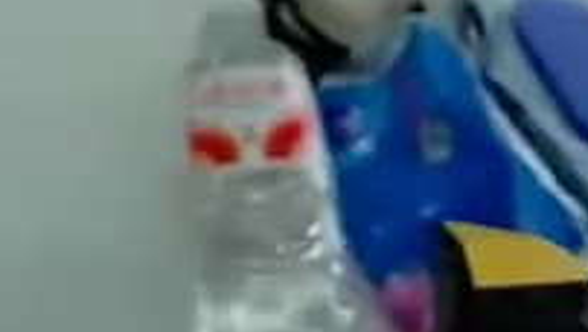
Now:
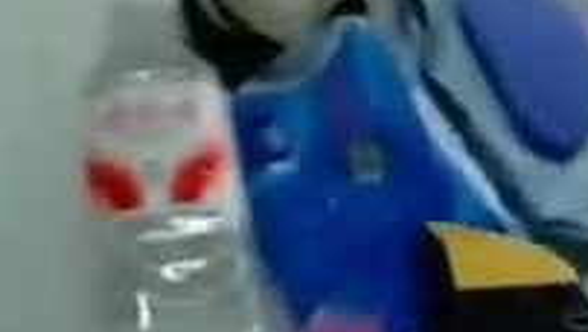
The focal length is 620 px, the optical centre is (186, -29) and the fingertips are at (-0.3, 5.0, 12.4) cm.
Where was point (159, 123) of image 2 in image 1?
[254, 95]
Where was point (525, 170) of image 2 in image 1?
[579, 156]
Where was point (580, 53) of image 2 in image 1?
out of view
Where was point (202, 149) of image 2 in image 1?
[291, 119]
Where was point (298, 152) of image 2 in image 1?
[374, 136]
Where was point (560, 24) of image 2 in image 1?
out of view
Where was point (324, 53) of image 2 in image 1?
[393, 52]
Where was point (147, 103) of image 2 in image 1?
[242, 80]
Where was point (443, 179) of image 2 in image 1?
[504, 160]
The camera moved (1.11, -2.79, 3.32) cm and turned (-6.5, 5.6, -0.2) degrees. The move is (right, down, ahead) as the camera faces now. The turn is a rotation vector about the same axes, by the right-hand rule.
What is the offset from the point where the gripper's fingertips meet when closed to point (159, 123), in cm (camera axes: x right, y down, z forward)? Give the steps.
Same point in image 1: (254, 95)
Lens distortion: small
With the camera's turn undone = (254, 95) rotated by (6.5, -5.6, 0.2) degrees = (192, 23)
Disparity in y = 23 - 123 = -100 px
Pixels from centre = 23 - (-29) = 52 px
Depth = (focal length × move down - pixels from centre × move ahead) / disparity = (620 × (-2.79) - 52 × 3.32) / (-100) = (-1729.8 - 172.64) / (-100) = -1902.44 / (-100) = 19.0 cm
Right of the camera = (x - centre x) × depth / focal length = (159 - 186) × 19.0 / 620 = -0.8 cm
Down from the camera = (y - centre y) × depth / focal length = (123 - (-29)) × 19.0 / 620 = 4.7 cm
From the fingertips = (right, down, depth) - fingertips = (-0.8, 4.7, 19.0) - (-0.3, 5.0, 12.4) = (-0.5, -0.3, 6.6) cm
Is that point where the fingertips would close? no
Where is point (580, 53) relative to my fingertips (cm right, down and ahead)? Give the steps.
Same point in image 1: out of view, so can't triangulate
Depth ≈ 28.0 cm
Right of the camera ≈ 21.0 cm
Down from the camera ≈ 4.4 cm
From the fingertips = (right, down, depth) - fingertips = (21.0, 4.4, 28.0) - (-0.3, 5.0, 12.4) = (21.3, -0.6, 15.6) cm
Is that point where the fingertips would close? no
